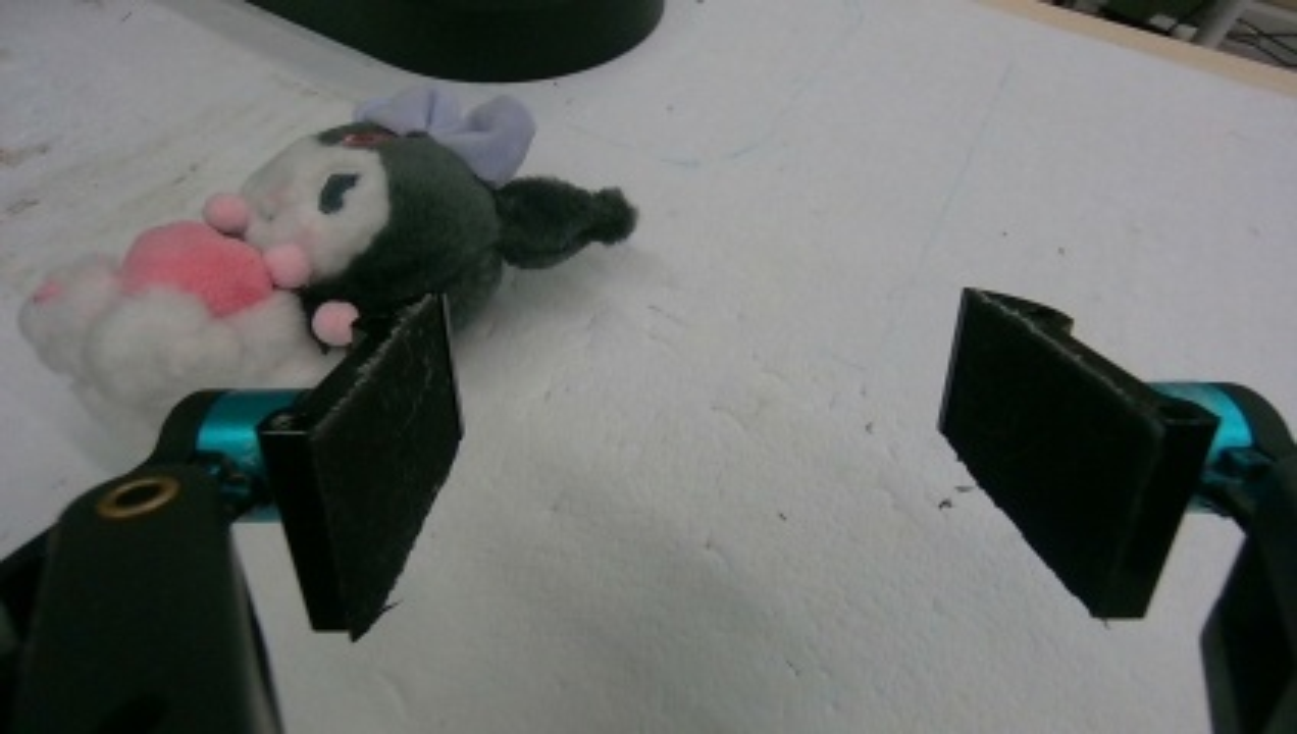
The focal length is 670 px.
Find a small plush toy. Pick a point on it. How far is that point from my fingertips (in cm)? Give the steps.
Where the fingertips would meet: at (700, 405), depth ≈ 11.2 cm
Small plush toy: at (380, 218), depth ≈ 14.8 cm
Ahead = object depth - fingertip depth = 14.8 - 11.2 = 3.6 cm
Right of the fingertips ≈ -6.9 cm
Down from the fingertips ≈ -4.0 cm
Total distance = √(ahead² + right² + down²) = √(3.6² + (-6.9)² + (-4.0)²) = 8.8 cm
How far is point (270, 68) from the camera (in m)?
0.270
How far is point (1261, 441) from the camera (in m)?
0.076
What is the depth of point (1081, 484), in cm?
8.0
